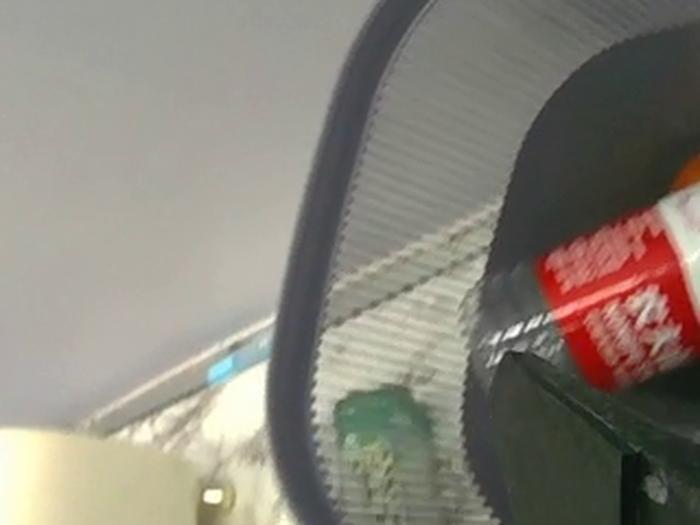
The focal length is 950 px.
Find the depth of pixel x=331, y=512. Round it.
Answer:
0.35m
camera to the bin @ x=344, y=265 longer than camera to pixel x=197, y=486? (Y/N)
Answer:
N
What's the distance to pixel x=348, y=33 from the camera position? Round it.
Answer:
0.54m
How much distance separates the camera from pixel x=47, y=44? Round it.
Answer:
0.52m
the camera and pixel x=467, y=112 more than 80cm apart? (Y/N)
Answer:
N
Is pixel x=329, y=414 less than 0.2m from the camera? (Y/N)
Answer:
N
